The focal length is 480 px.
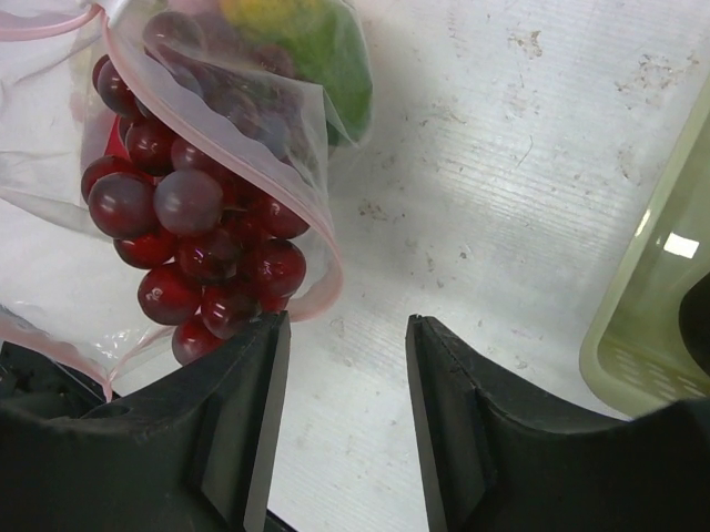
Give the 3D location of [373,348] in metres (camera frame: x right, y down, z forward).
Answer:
(0.012, 0.053, 0.312)

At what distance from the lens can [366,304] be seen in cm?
31.4

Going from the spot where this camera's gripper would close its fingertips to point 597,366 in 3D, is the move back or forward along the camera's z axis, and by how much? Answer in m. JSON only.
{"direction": "forward", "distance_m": 0.038}

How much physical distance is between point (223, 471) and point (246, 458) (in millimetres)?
18

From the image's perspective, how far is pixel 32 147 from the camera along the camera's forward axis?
0.445 m

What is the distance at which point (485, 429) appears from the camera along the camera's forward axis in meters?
0.069

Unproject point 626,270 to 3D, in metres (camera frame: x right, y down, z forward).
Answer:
(0.104, 0.002, 0.183)

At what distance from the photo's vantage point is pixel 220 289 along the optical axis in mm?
168

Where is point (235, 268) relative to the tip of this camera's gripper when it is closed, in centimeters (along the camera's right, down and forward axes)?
(-3.9, -1.7, 2.1)

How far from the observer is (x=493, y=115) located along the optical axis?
28.3 centimetres

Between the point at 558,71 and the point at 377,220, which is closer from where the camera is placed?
the point at 558,71

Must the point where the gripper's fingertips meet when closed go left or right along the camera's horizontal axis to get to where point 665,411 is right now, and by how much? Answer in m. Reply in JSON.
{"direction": "right", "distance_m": 0.025}

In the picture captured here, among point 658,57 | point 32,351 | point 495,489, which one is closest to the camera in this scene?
point 495,489

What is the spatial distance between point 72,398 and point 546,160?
1.372ft

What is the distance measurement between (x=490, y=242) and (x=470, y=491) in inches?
8.87

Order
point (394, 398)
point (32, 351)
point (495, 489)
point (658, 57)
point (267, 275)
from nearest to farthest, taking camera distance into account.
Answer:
point (495, 489) → point (267, 275) → point (658, 57) → point (394, 398) → point (32, 351)

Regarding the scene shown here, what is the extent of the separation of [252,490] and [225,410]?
0.032 meters

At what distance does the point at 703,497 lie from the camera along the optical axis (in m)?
0.030

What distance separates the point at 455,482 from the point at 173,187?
0.121 metres

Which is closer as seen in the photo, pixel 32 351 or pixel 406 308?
pixel 406 308

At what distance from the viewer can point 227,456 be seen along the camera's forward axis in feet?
0.265

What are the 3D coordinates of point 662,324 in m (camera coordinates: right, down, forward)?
(0.160, 0.030, 0.247)

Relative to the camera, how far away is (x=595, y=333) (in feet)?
0.616

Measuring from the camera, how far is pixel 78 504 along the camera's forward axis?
4.4 cm

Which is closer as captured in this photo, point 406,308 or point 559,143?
point 559,143

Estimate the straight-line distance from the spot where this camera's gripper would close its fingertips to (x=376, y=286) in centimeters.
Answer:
16.3

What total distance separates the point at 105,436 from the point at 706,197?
284 millimetres
